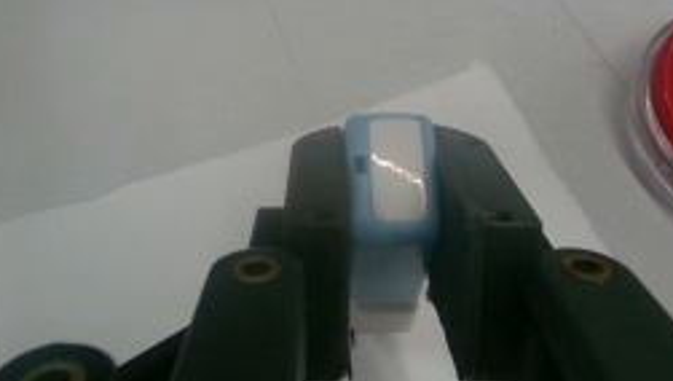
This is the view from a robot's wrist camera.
Tell me how far into the scene the light-blue stamp at <390, 213> sits, measured from the camera.
Answer:
0.079 m
From this vantage point, how far off is pixel <333, 304>?
Answer:
0.073 m
Depth of pixel <92, 76> from the viewer?
Answer:
0.182 m
the camera and pixel <516, 159> more than 0.077 m apart? True or false?
Answer:
true
Estimate the real-world distance between pixel <30, 79> and the light-blue stamp at <390, 213>.
Answer:
0.152 m
what is distance of pixel <30, 79> to the camera
Answer:
0.182 m
